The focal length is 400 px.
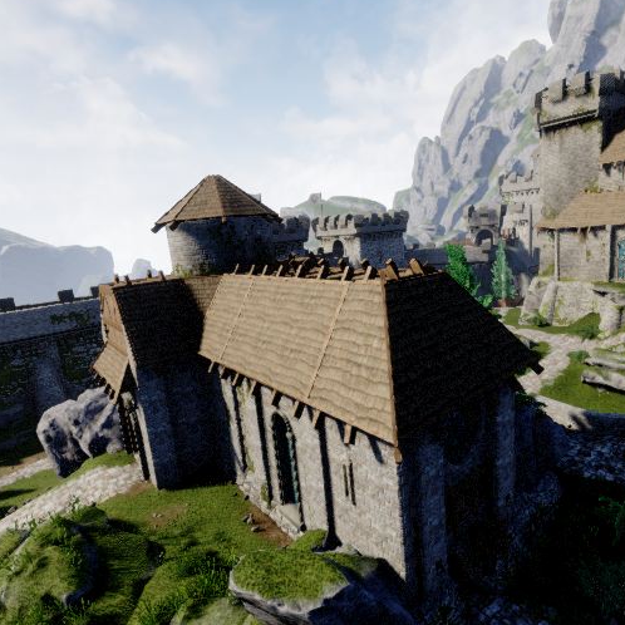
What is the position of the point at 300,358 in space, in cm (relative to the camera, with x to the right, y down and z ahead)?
(-34, 143, 1272)

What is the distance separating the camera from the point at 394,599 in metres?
10.1

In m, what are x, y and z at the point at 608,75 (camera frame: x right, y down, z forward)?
(28.54, -22.83, 36.54)

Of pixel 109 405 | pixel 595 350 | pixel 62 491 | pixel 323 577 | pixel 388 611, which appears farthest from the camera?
pixel 595 350

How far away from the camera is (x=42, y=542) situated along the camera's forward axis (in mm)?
13955

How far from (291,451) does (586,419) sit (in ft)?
50.7

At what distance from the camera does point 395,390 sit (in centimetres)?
971

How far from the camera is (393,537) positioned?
1062 centimetres

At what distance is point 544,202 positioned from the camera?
44.0 m

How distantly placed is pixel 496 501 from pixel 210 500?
11413 millimetres

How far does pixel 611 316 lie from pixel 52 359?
51.9m

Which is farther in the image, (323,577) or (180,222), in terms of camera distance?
(180,222)

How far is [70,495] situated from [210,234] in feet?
46.1

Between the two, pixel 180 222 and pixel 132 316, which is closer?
pixel 132 316

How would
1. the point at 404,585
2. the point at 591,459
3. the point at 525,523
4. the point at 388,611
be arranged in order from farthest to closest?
the point at 591,459
the point at 525,523
the point at 404,585
the point at 388,611

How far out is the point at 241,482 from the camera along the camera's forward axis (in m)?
17.8

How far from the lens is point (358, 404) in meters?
10.3

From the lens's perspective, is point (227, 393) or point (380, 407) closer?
point (380, 407)

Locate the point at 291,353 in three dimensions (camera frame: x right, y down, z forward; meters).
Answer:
(-0.64, 1.32, 13.18)

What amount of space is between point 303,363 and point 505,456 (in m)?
7.30

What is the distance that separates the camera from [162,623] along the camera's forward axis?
37.4 ft

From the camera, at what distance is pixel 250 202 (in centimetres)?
2070

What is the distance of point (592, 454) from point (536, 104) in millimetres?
39790
